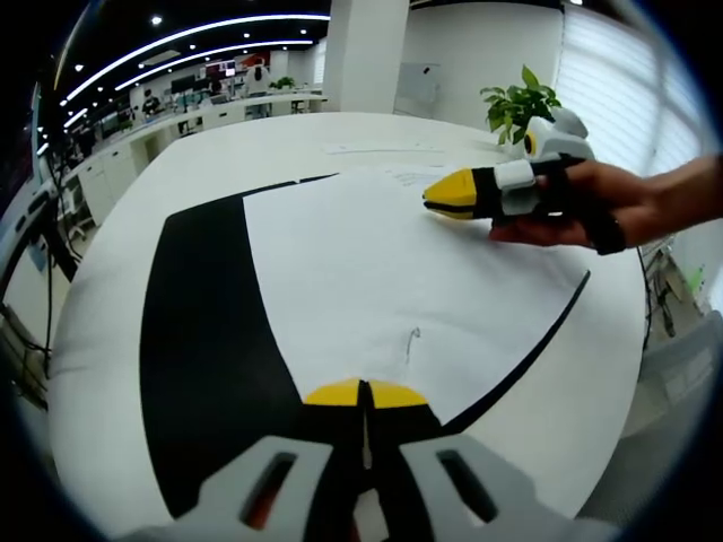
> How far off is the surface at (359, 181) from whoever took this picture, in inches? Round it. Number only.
12
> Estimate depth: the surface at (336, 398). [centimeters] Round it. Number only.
9
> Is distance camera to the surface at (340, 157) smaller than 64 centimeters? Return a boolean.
True
